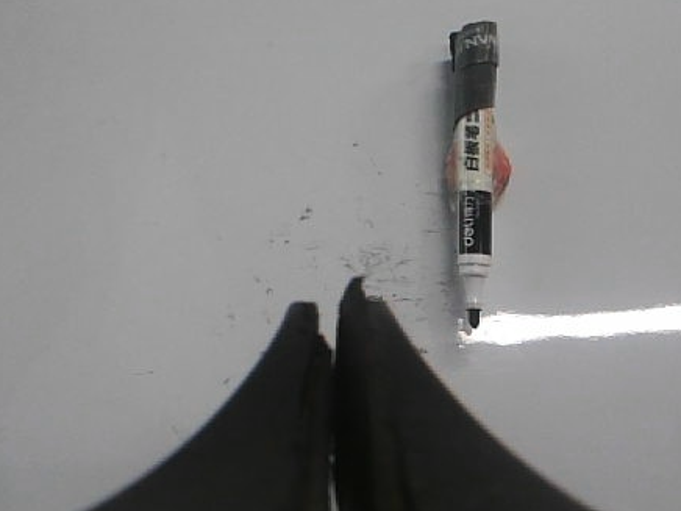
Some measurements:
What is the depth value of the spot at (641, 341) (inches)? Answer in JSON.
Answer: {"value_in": 13.3}
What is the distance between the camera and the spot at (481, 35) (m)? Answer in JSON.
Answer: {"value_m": 0.336}
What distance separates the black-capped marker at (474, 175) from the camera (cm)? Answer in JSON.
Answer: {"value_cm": 33.0}
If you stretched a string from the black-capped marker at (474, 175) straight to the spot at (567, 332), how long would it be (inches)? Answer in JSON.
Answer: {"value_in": 3.2}
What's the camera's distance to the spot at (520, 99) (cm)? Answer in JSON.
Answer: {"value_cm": 36.3}
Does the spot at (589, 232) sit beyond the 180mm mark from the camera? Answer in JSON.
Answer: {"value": true}
